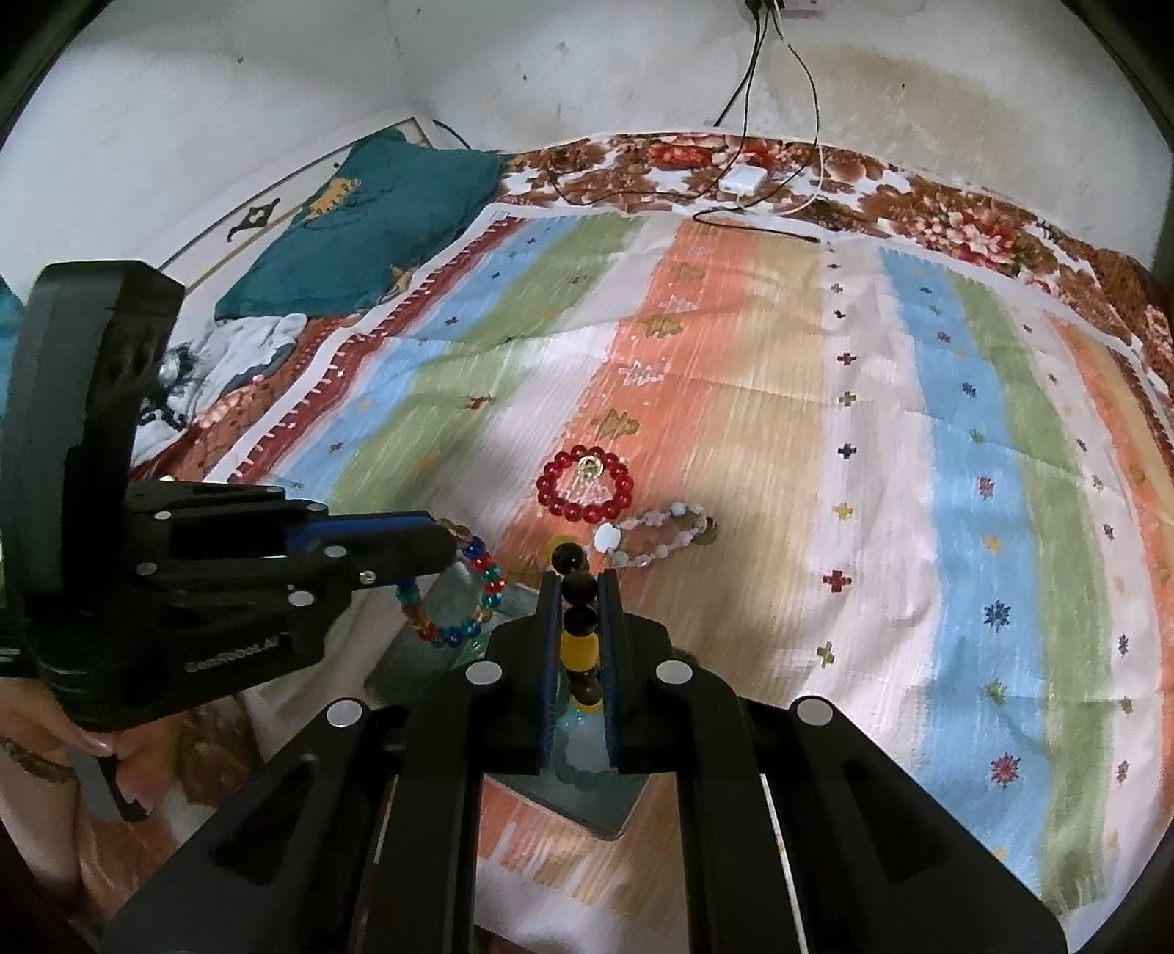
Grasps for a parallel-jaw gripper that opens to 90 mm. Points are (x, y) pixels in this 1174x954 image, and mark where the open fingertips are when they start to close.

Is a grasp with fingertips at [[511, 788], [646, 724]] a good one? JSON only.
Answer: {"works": false, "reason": "misses"}

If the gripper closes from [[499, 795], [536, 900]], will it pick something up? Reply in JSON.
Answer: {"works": false, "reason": "misses"}

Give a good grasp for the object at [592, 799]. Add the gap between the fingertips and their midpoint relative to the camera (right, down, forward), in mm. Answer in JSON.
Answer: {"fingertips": [[536, 842], [679, 782]], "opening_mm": 73, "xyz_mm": [10, 153, 164]}

